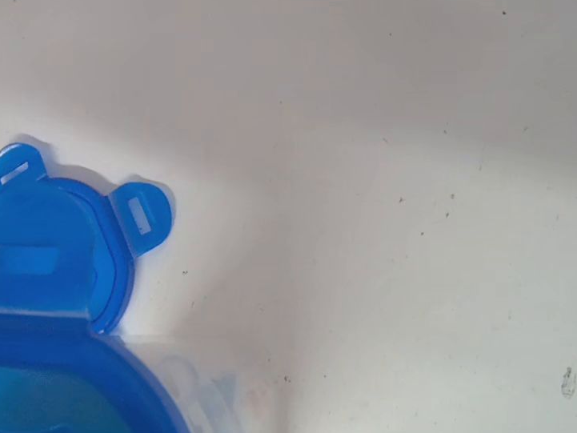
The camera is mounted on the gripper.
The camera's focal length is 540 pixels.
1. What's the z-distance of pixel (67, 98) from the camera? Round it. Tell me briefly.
The z-distance from the camera to pixel (67, 98) is 27 centimetres.
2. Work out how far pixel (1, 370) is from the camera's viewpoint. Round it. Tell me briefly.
Pixel (1, 370) sits 10 centimetres from the camera.
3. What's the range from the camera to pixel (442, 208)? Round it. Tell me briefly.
In camera coordinates, pixel (442, 208) has a depth of 24 centimetres.
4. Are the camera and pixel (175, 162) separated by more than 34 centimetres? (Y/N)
N
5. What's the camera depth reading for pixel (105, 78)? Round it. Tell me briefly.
The camera depth at pixel (105, 78) is 27 centimetres.
